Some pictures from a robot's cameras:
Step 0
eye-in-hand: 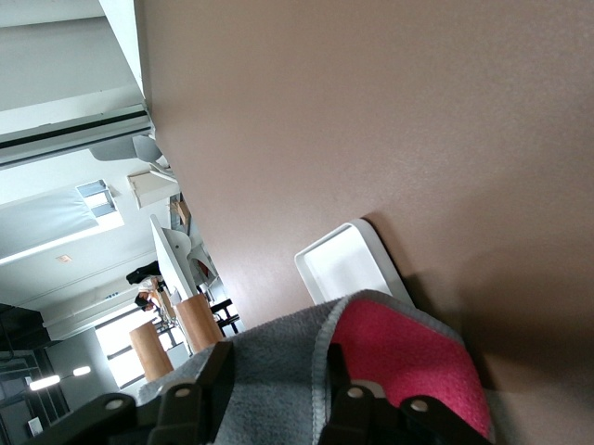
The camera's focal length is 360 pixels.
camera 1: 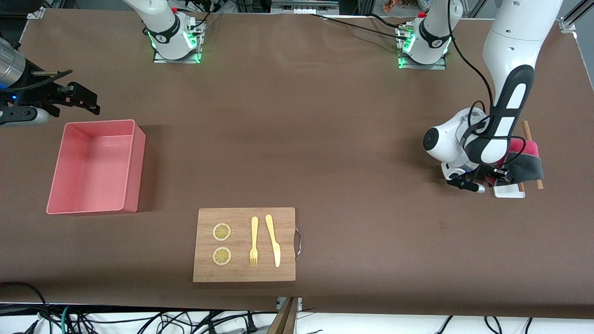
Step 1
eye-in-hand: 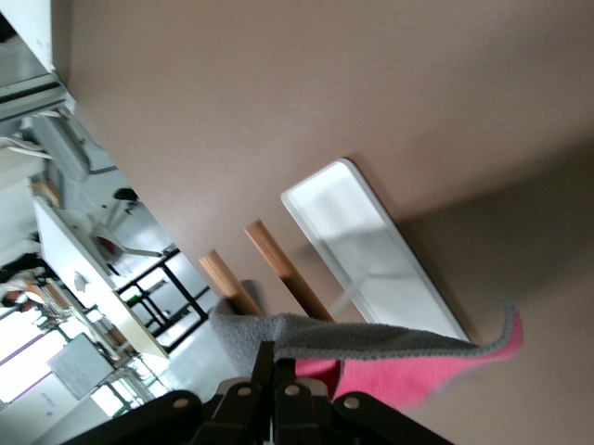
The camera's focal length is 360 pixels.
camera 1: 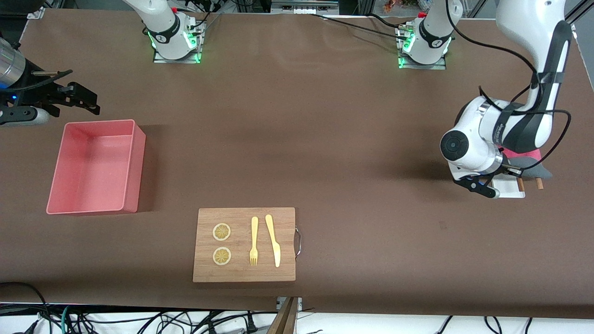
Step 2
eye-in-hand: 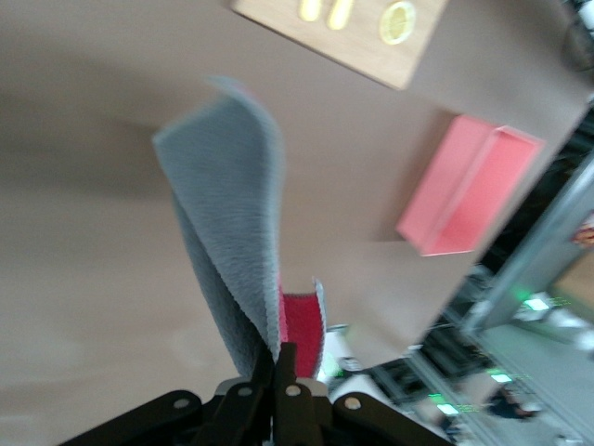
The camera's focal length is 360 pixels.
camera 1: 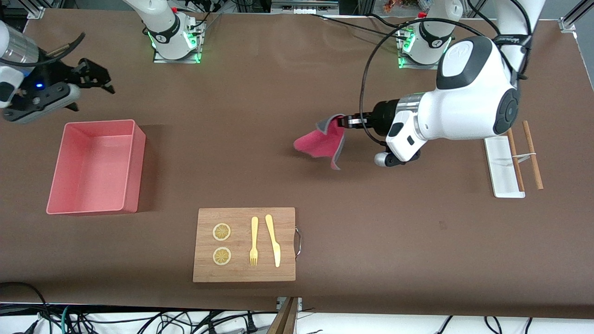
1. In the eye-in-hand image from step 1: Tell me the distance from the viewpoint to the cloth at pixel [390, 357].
15.1 centimetres.
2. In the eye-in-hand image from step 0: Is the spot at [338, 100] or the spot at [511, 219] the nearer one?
The spot at [511, 219].
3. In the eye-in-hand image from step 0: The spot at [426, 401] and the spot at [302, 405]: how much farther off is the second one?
2.8 centimetres.
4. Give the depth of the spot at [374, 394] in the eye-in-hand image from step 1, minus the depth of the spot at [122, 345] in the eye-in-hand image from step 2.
-41.1 centimetres.
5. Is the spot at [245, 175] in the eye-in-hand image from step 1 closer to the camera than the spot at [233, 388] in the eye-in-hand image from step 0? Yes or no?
No.
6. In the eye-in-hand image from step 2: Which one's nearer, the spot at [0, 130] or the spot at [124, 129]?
The spot at [0, 130].
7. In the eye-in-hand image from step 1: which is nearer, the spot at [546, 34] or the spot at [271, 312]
The spot at [546, 34].
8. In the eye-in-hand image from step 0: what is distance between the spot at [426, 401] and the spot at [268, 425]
6.3 centimetres.
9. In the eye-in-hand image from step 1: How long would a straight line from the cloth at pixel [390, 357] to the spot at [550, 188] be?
15.1 centimetres.
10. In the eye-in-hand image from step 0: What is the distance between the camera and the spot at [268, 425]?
13.8 centimetres.
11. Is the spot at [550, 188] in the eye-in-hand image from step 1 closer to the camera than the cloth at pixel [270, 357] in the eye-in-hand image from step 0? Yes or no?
No.
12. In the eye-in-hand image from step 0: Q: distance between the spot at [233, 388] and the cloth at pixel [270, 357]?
2.0 centimetres.
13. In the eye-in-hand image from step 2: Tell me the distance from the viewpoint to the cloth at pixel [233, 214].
16.3 centimetres.
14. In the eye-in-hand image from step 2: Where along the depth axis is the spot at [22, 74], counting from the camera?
35.0 centimetres.
